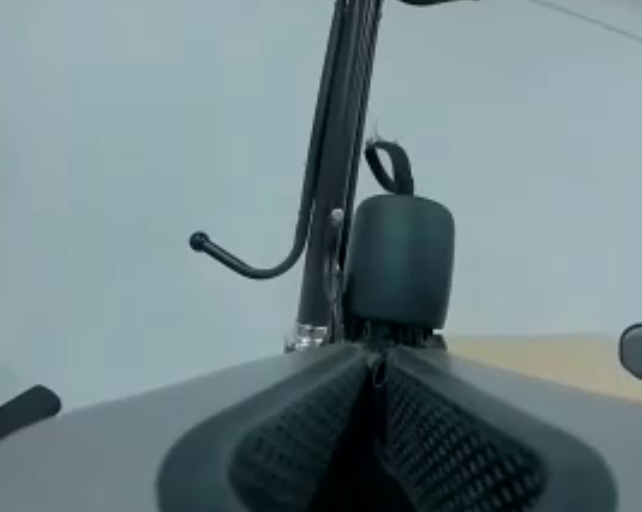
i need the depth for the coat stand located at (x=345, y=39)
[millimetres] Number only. 341
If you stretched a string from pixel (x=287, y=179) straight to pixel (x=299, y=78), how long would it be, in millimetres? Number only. 372
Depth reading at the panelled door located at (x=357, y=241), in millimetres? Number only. not in view
